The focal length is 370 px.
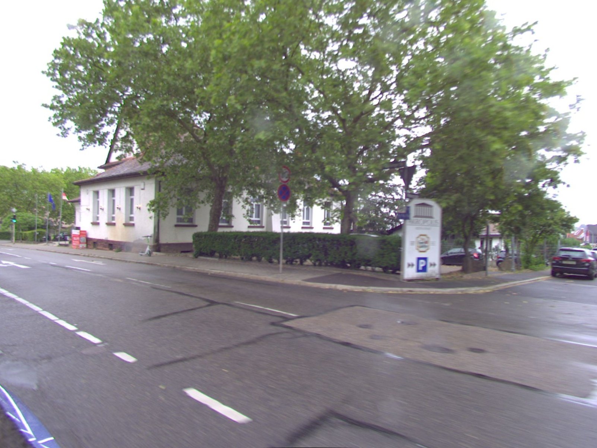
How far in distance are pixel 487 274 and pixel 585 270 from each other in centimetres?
596

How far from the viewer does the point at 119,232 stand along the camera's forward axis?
26.5m

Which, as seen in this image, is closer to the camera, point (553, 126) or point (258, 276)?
point (553, 126)

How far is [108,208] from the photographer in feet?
91.9

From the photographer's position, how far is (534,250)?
22139mm

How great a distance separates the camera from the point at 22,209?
174ft

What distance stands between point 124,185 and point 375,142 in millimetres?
21211

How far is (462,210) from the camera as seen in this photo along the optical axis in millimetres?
12819

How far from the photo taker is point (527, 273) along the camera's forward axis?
19.4 metres

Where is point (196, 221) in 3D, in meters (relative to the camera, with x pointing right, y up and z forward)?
(-6.85, 0.18, 25.32)

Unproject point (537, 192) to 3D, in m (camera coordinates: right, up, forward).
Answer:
(8.11, 1.05, 12.35)

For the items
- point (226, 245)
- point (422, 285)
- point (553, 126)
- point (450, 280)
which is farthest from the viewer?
point (226, 245)

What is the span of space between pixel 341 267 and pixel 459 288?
4125 millimetres

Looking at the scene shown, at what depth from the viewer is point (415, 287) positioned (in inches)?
408

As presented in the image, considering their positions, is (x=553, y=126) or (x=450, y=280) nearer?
(x=553, y=126)

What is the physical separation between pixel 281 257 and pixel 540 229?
1639 cm

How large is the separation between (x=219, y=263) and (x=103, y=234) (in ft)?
50.2

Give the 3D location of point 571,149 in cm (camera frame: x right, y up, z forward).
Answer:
(647, 171, 860)

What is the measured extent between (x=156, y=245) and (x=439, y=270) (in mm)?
17609

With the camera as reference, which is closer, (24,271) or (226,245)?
(24,271)

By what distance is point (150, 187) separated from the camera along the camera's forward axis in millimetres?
23438

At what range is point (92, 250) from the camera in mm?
29676

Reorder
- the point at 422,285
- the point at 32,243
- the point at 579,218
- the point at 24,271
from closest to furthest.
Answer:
the point at 422,285 → the point at 24,271 → the point at 579,218 → the point at 32,243
